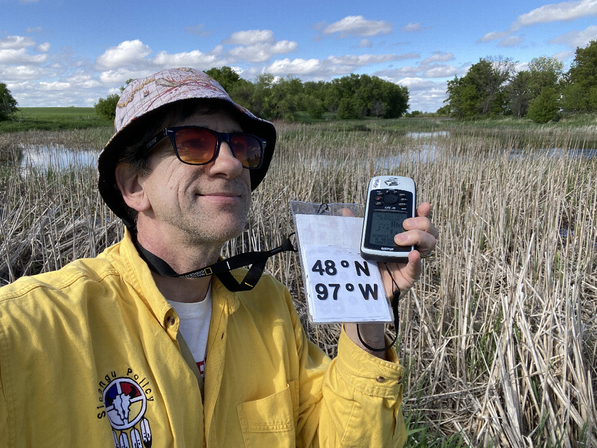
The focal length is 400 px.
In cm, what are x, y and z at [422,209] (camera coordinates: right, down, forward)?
(37, -4, 123)

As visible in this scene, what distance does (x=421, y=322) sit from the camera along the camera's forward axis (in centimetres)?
266

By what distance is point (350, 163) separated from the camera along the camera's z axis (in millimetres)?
7906

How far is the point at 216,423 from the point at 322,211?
2.23 ft

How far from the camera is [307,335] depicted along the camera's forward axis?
305 centimetres

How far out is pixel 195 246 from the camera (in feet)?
3.99

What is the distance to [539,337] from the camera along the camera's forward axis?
230 centimetres

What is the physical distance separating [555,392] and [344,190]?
179 inches

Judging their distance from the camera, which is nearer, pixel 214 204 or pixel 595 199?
pixel 214 204

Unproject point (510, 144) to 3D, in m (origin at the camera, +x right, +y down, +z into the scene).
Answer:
(4.21, -1.57, 8.02)

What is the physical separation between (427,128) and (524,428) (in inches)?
1056

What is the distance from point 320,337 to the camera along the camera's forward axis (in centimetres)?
296

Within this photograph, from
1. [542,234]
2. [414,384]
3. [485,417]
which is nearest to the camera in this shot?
[485,417]

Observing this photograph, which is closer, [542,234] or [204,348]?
[204,348]

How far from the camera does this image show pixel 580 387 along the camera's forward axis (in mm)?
2040

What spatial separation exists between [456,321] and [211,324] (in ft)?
7.09

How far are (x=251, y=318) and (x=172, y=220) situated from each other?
0.40 metres

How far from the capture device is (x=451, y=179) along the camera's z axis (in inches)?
262

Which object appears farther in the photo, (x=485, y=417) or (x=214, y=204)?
(x=485, y=417)

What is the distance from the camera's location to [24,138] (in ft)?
54.4

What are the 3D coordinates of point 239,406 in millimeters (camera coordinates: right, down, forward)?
(-170, 522, 1161)

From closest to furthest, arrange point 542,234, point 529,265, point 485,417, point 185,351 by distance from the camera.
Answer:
1. point 185,351
2. point 485,417
3. point 529,265
4. point 542,234

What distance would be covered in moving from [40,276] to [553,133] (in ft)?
47.2
